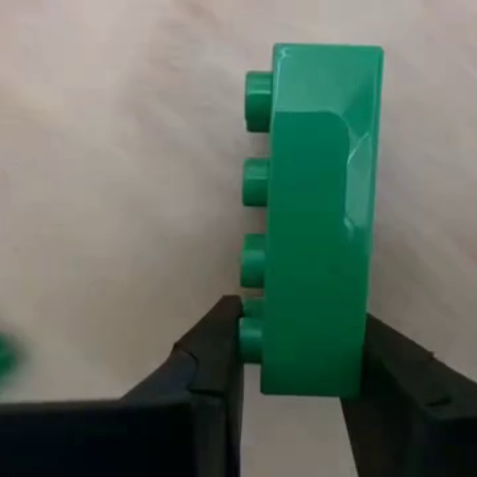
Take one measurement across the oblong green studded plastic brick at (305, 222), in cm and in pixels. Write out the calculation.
Physical size ≈ 6.2 cm
Edges: (295, 394), (316, 45)
Size in the image = √((316 − 295)² + (394 − 45)²) = 350 px
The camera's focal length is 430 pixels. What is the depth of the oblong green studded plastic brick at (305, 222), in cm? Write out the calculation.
Depth = focal length × physical size / size in the image = 430 × 6.2 / 350 = 7.6 cm
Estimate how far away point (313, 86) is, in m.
0.072
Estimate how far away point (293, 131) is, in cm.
7.3
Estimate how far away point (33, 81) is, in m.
0.116
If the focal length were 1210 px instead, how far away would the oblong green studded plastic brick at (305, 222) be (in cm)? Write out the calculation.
Depth = focal length × physical size / size in the image = 1210 × 6.2 / 350 = 21.4 cm
